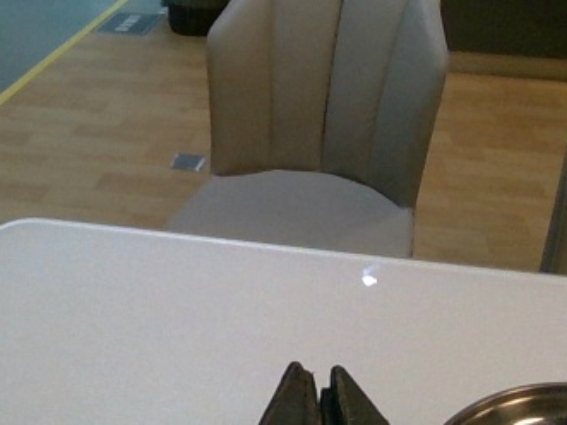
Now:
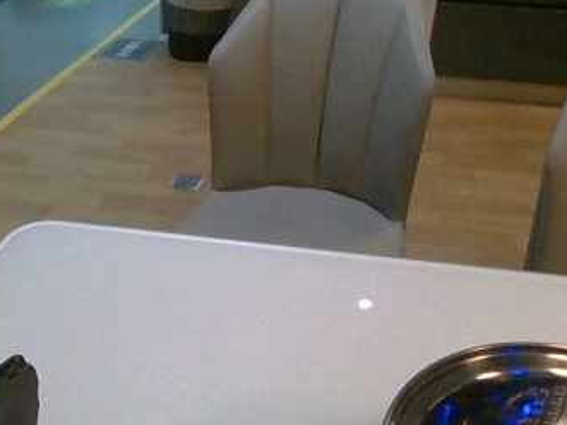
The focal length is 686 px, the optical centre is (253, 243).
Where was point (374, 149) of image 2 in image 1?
[382, 132]
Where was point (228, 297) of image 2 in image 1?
[225, 304]
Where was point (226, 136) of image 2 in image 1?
[226, 117]
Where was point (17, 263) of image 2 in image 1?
out of view
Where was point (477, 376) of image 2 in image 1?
[511, 423]
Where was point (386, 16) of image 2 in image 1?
out of view
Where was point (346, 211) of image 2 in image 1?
[353, 197]
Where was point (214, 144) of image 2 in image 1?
[214, 126]
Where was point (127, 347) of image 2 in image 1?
[112, 363]
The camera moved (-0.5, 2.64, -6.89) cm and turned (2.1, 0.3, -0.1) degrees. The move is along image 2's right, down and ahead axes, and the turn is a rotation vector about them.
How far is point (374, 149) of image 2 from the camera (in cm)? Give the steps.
Match in image 1: (382, 132)
Lens distortion: small
With the camera's turn undone = (382, 132) rotated by (-2.1, -0.3, 0.1) degrees = (378, 158)
Parallax in y = 158 − 149 = 9 px, too small to triangulate
Depth by eye ≈ 149.0 cm
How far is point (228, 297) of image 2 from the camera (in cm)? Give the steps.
Match in image 1: (225, 304)
Lens distortion: small
With the camera's turn undone = (225, 304) rotated by (-2.1, -0.3, 0.1) degrees = (221, 329)
Parallax in y = 329 − 297 = 32 px
Pixels from centre = 329 − 243 = 86 px
Depth = (focal length × move down − pixels from centre × move ahead) ÷ parallax = (686 × 2.64 − 86 × (-6.89)) ÷ 32 = (1811.04 − (-592.54)) ÷ 32 = 2403.58 ÷ 32 = 75.1 cm
